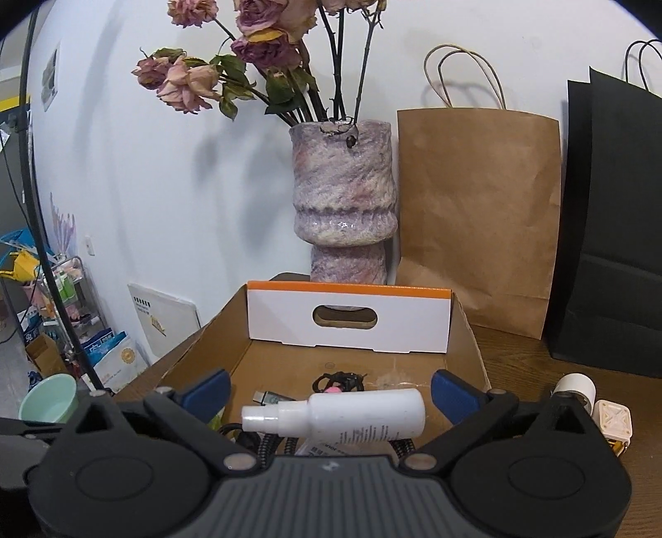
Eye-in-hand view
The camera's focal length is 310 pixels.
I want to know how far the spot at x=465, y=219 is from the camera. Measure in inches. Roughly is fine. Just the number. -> 13
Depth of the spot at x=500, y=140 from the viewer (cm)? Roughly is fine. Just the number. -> 28
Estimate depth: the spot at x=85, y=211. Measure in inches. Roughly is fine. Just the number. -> 38
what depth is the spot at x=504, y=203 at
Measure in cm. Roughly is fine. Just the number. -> 30
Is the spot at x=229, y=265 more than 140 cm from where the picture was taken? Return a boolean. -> False
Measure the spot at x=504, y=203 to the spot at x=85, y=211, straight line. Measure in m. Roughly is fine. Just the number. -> 1.44
